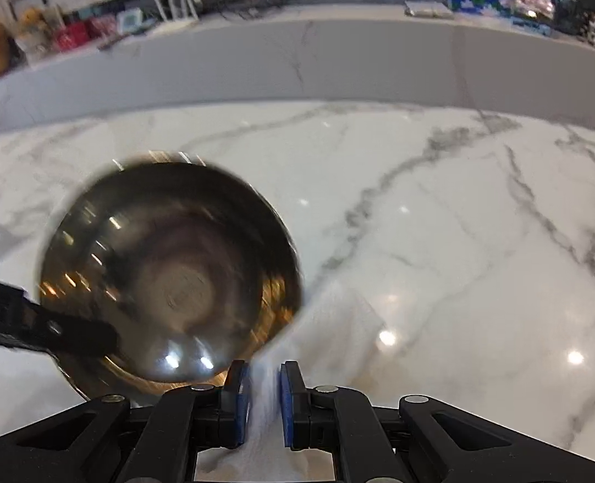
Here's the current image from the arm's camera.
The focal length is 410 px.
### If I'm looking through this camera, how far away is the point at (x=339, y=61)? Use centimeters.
Close to 128.5 cm.

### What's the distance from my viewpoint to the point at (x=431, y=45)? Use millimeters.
Looks like 1170 mm.

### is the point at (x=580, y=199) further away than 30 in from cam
no

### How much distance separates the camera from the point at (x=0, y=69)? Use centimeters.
I'd estimate 170.6 cm.

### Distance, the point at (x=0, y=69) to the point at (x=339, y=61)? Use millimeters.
That's roughly 1852 mm.

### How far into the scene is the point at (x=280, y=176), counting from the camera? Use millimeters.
363 mm.

